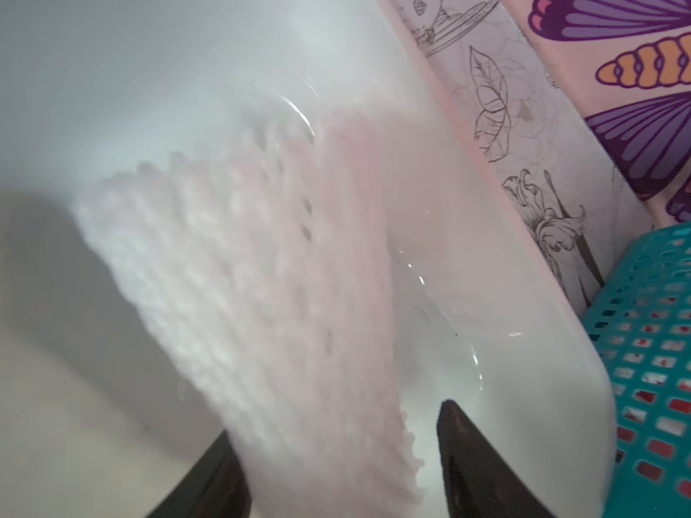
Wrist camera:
Between the point at column 382, row 33 and the white tub located at column 503, row 287, the distance is 4 in.
The image puts the point at column 382, row 33 at a depth of 3 in.
Looking through the camera, the white tub located at column 503, row 287 is about 5 in away.
Between the point at column 611, row 480 and the point at column 444, row 84, the more distant from the lens is the point at column 444, row 84.
Comparing the point at column 552, row 344 with the point at column 529, row 137, the nearer to the camera is the point at column 552, row 344.
